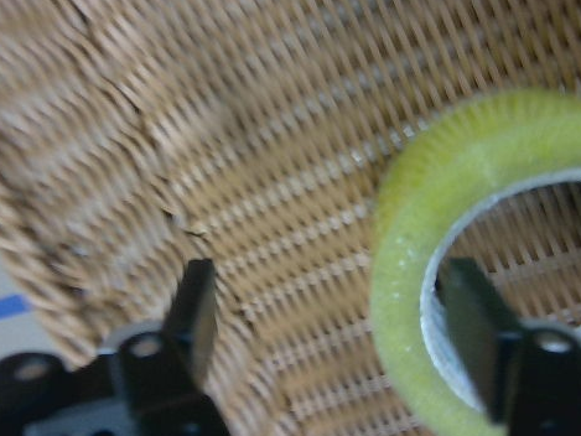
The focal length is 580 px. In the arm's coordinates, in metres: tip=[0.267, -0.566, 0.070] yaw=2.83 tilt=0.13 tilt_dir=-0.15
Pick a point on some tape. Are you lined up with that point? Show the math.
Tape: pixel (504, 145)
Going straight down, the gripper lands at: (345, 204)
Offset right in the image ≈ 0.046 m
Offset up in the image ≈ 0.037 m
Image right, in the arm's axes = (cos(yaw), sin(yaw)) = (cos(2.83), sin(2.83)) = (-0.952, 0.307)
Image up, in the arm's axes = (-sin(yaw), cos(yaw)) = (-0.307, -0.952)
Move = offset right * image right + offset up * image up = 0.046 * (-0.952, 0.307) + 0.037 * (-0.307, -0.952) = (-0.055, -0.021) m
New position = tip + move = (0.267, -0.566) + (-0.055, -0.021) = (0.212, -0.587) m
Distance to move = sqrt((-0.055)^2 + (-0.021)^2) = 0.059 m
Lined up (within 0.02 m)? 0.059 >= 0.02, so no
